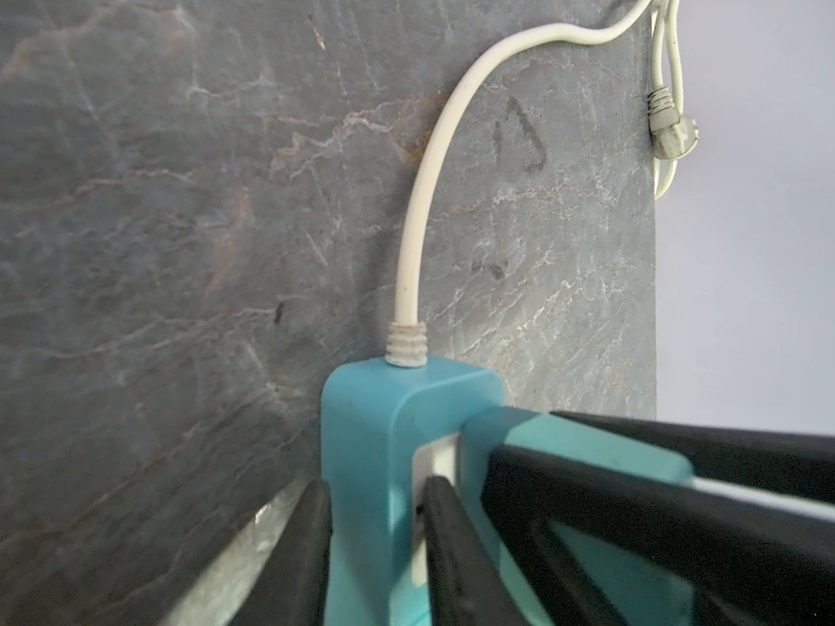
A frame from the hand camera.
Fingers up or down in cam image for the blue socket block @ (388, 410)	Up.
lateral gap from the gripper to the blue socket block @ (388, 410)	6 millimeters right.
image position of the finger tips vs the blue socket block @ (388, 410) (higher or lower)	Lower.
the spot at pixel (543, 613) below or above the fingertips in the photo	Below.
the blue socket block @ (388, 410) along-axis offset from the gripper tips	6 millimeters.
